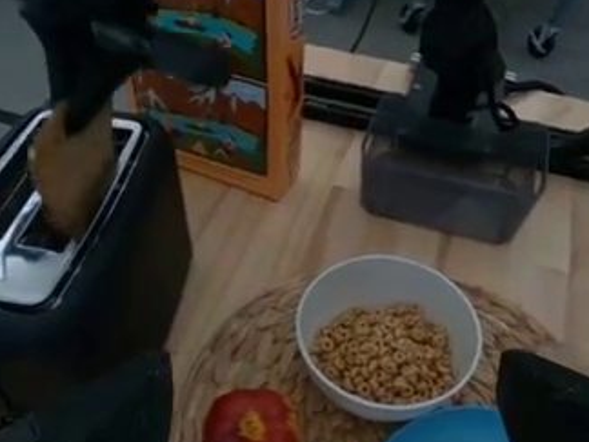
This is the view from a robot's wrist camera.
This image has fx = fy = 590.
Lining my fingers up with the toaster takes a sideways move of seventeen centimetres to the left.
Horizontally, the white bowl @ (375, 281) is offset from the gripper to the right.
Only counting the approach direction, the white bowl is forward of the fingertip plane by forty-two centimetres.
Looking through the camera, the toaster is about thirty-six centimetres away.
